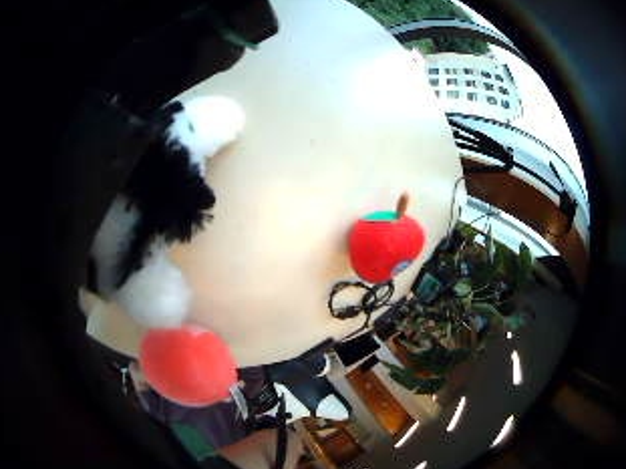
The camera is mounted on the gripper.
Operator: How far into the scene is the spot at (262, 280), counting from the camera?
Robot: 15.1 cm
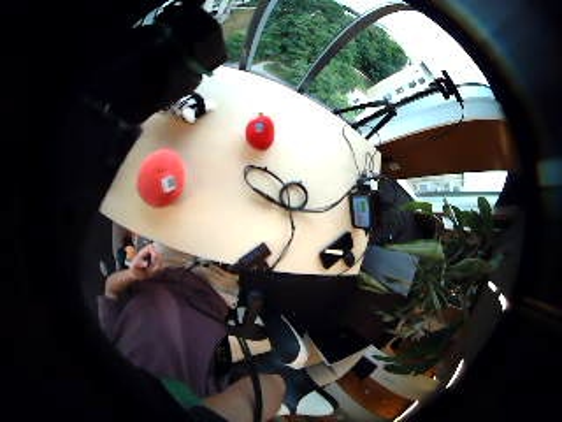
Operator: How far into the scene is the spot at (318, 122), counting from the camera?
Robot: 41.0 cm
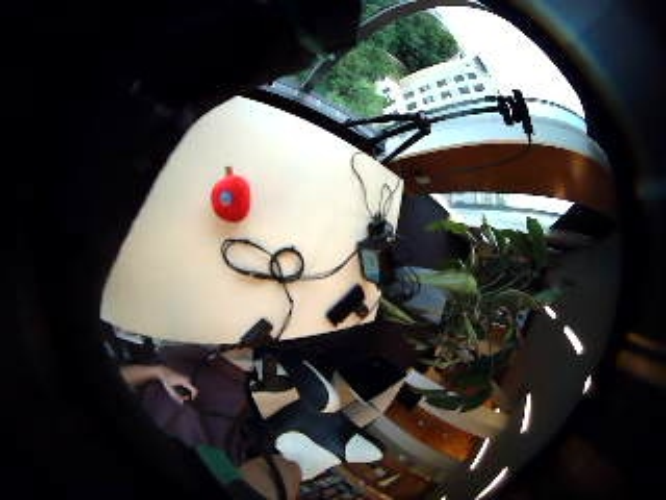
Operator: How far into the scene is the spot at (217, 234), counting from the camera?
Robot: 27.6 cm
